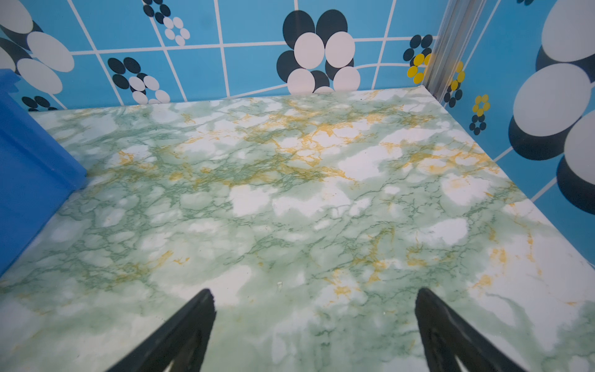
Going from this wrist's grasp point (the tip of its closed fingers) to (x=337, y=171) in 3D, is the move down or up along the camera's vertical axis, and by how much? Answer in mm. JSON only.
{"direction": "up", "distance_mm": 60}

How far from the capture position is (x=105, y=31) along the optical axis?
32.8cm

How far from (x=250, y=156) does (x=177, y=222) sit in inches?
4.32

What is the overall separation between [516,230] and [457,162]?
0.09 metres

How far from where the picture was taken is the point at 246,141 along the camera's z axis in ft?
0.97

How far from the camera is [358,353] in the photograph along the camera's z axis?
145 millimetres

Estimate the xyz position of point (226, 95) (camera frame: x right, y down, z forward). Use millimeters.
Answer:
(-166, -157, 409)

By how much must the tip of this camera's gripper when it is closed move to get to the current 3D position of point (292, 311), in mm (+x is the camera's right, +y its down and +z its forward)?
(-13, 45, 67)

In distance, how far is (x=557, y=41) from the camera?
9.47 inches

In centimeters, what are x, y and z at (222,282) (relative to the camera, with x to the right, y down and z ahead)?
(-7.4, 8.1, 17.5)

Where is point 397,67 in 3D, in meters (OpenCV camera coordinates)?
(0.170, -0.208, 0.409)

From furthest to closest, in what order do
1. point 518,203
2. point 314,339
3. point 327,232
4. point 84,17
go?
point 84,17 → point 518,203 → point 327,232 → point 314,339

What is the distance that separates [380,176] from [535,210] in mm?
162

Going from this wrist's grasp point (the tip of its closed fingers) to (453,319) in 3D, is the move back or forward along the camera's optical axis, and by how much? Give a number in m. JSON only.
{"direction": "back", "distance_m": 0.030}

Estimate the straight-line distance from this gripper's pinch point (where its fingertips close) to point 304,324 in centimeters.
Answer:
8.0

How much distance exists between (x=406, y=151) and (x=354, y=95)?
0.15m

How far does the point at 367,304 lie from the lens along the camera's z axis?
0.17 meters

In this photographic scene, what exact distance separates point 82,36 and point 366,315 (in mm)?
537

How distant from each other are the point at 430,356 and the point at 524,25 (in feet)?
1.32

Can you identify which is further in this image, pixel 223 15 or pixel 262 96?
pixel 262 96

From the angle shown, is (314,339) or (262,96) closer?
(314,339)

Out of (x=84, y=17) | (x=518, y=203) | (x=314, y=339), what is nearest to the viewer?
(x=314, y=339)

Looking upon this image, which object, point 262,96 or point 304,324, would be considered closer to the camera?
point 304,324

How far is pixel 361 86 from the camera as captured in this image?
16.78 inches

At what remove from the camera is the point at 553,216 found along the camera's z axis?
0.26 meters

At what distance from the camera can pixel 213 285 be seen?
0.17 metres

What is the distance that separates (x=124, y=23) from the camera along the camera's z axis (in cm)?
32.5
